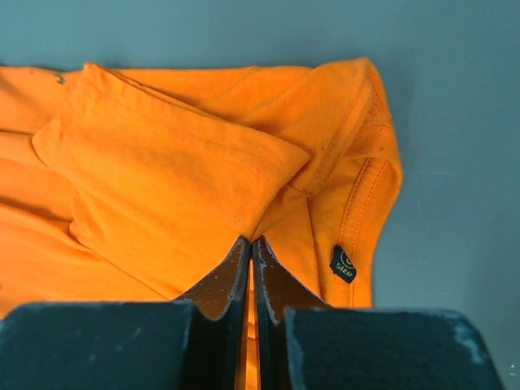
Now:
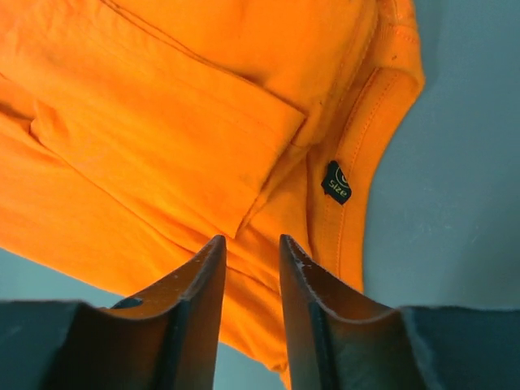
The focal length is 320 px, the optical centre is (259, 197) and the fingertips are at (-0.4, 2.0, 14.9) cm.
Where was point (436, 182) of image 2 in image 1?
[429, 255]
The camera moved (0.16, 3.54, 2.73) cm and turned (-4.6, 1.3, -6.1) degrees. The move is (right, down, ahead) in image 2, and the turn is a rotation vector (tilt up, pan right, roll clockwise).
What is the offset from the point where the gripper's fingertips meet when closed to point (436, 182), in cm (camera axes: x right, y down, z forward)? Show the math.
In image 1: (429, 255)
Lens distortion: small
Corrected for the turn = (429, 255) rotated by (4.6, -1.3, 6.1) degrees = (412, 245)
Parallax in y = 245 - 182 = 63 px
Pixels from centre = 245 - 197 = 48 px
Depth = (focal length * move down - pixels from centre * move ahead) / parallax = (320 * 3.54 - 48 * 2.73) / 63 = (1132.8 - 131.04) / 63 = 1001.76 / 63 = 15.9 cm
Right of the camera = (x - centre x) * depth / focal length = (436 - 259) * 15.9 / 320 = 8.8 cm
Down from the camera = (y - centre y) * depth / focal length = (182 - 197) * 15.9 / 320 = -0.7 cm
From the fingertips = (right, down, depth) - fingertips = (8.8, -0.7, 15.9) - (-0.4, 2.0, 14.9) = (9.2, -2.7, 1.0) cm
Between the fingers? no
